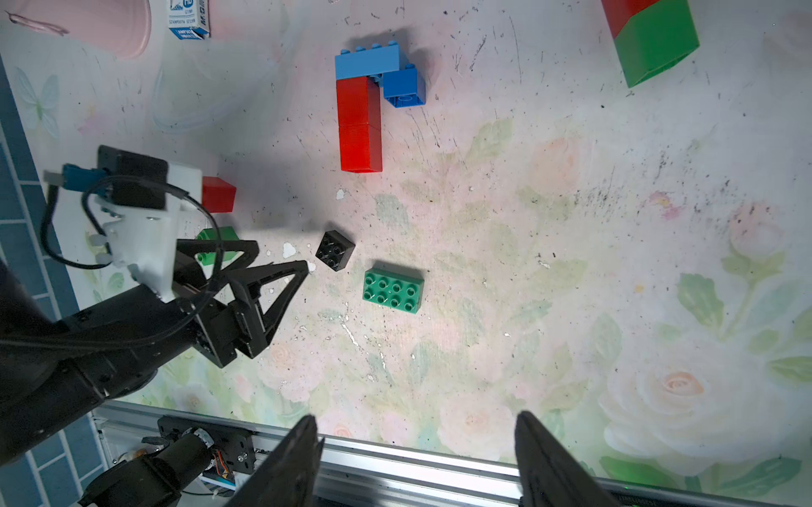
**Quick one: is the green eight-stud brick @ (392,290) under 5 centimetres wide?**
Yes

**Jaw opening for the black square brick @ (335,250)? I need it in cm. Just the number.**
3.6

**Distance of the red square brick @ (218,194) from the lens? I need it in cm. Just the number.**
35.1

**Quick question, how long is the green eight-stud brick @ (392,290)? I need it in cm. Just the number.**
6.4

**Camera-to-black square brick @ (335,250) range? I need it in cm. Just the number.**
32.0

